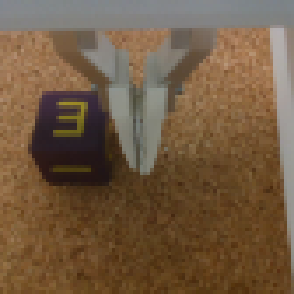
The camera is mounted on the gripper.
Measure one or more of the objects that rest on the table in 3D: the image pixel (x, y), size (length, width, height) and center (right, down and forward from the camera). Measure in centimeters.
1. dark purple cube: [71, 131], [3.6, 3.5, 3.5], [-3.6, -0.4, 19.0] cm

